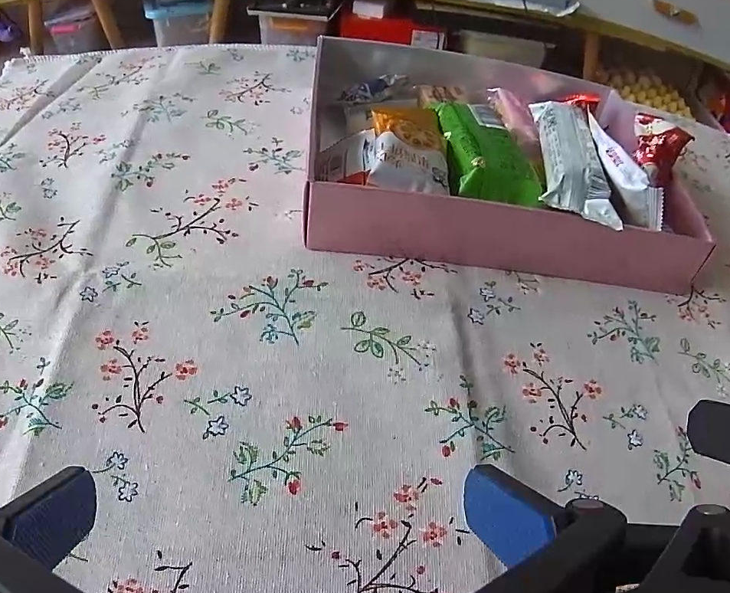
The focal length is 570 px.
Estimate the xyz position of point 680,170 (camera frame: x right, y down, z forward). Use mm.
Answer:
(286, -115, 448)

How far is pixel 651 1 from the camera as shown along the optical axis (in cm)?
102.4

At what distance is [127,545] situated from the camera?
0.19 meters

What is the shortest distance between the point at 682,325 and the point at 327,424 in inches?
9.06

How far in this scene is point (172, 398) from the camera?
9.36 inches

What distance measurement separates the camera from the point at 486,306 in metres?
0.30

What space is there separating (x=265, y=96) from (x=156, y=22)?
2.952 ft

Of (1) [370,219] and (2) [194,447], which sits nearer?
(2) [194,447]

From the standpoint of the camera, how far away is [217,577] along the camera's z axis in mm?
188

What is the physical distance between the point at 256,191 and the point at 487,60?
224 millimetres

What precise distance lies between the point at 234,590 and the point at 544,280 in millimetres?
233

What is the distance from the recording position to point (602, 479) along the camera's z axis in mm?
238

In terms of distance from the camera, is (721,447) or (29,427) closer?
(721,447)

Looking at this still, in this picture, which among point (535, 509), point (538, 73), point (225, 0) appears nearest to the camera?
point (535, 509)

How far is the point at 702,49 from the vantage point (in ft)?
3.59

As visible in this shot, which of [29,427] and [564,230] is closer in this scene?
[29,427]

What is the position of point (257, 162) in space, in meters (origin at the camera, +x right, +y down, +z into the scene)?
(-0.068, -0.088, 0.359)

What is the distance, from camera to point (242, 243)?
0.31 metres

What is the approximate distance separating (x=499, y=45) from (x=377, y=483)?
1.17 metres

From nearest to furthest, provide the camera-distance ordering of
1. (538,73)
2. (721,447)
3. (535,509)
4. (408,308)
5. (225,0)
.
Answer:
1. (535,509)
2. (721,447)
3. (408,308)
4. (538,73)
5. (225,0)

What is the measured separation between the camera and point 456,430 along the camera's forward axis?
242 mm

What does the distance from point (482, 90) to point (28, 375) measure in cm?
38.5

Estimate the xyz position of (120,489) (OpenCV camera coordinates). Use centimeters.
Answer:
(-9.7, 7.8, 20.5)
